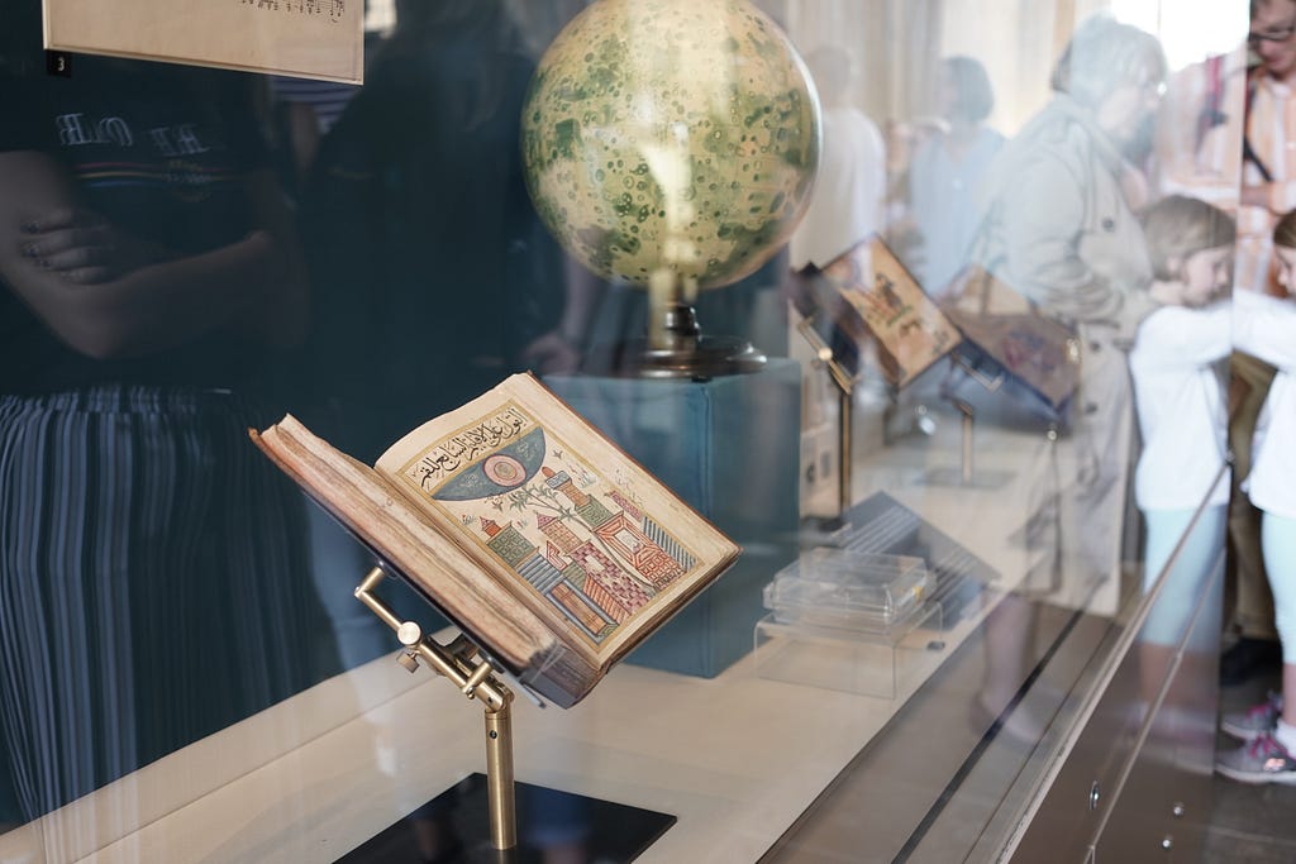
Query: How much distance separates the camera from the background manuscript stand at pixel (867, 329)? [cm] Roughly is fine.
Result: 244 cm, roughly.
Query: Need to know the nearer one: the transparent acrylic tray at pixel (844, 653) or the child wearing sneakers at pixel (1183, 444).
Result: The transparent acrylic tray is nearer the lens.
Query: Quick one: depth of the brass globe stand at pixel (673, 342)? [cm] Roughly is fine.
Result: Estimated at 198 cm.
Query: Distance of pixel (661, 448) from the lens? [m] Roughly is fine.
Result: It's roughly 1.93 m from the lens.
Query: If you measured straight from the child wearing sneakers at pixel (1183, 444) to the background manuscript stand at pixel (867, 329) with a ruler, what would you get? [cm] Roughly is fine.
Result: Straight line: 121 cm.
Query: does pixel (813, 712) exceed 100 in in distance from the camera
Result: no
